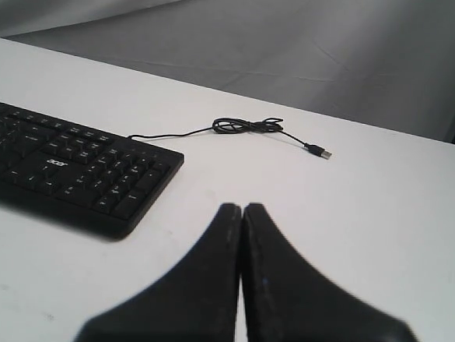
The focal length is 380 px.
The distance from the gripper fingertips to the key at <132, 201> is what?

0.259 metres

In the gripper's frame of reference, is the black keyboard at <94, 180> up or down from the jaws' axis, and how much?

down by 0.090 metres

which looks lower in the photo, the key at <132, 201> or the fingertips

the fingertips

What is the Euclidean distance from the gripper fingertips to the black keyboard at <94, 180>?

0.290 metres

